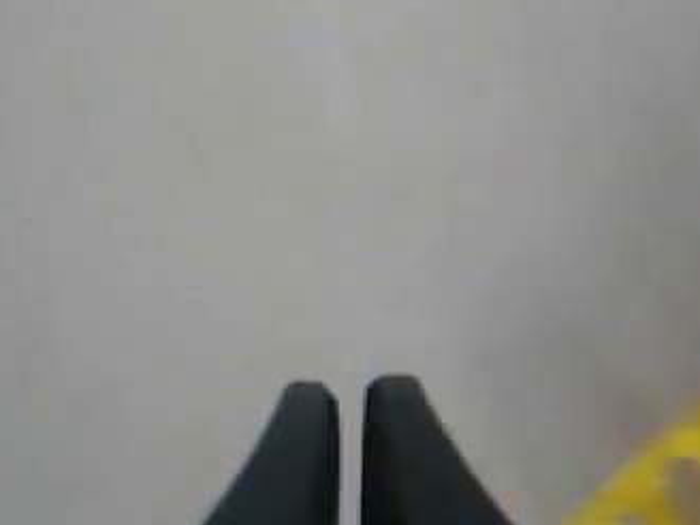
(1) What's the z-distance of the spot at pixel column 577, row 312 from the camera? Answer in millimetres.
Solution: 429
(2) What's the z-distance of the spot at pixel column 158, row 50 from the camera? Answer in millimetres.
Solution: 619
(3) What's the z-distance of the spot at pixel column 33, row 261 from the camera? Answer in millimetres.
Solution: 532
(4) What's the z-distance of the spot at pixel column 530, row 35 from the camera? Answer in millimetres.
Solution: 542
